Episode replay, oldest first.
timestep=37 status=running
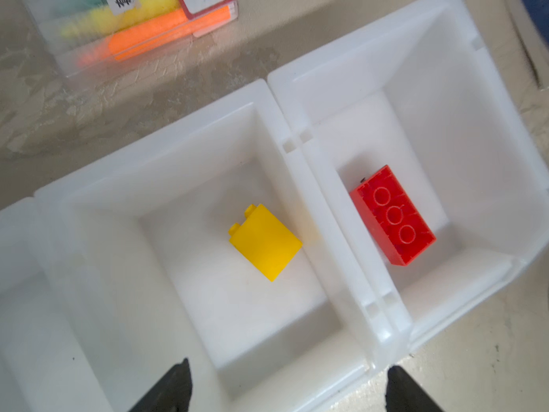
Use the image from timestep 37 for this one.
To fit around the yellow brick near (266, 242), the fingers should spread 1.5 inches.
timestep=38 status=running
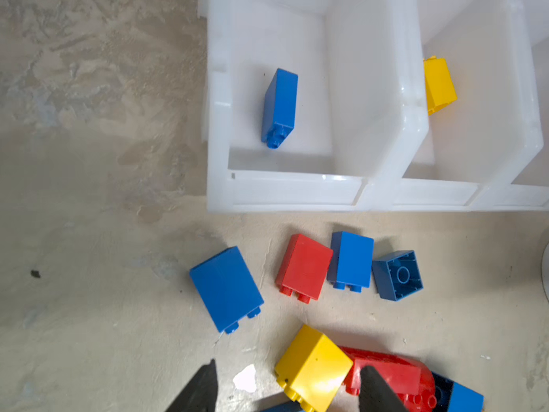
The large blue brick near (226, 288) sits 6.3 inches from the camera.
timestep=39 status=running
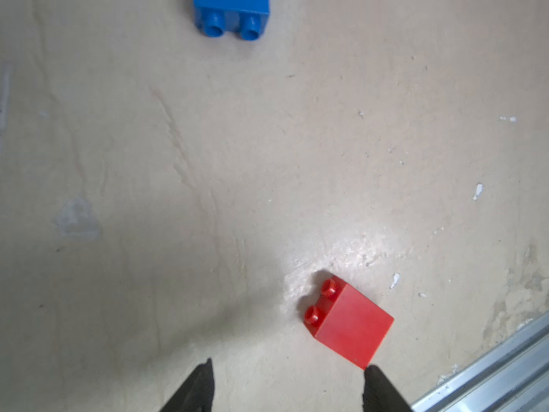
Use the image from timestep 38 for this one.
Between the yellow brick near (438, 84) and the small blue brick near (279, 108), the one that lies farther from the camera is the yellow brick.
